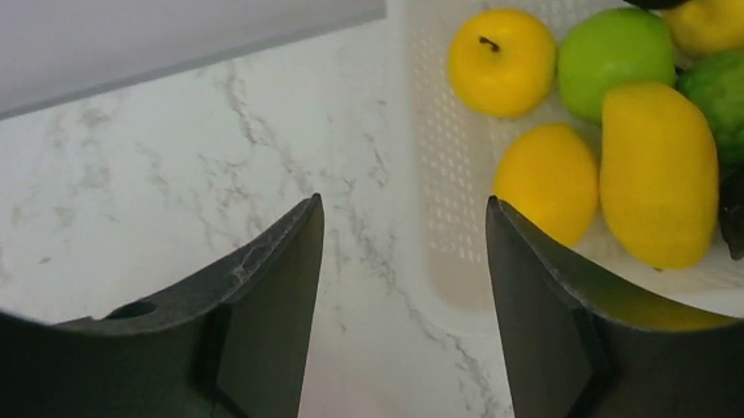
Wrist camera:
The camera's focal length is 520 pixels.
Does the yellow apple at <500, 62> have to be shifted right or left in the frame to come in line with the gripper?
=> Left
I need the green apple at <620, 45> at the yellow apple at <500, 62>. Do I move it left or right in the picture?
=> Left
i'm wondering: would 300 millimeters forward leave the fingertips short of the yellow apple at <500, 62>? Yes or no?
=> No
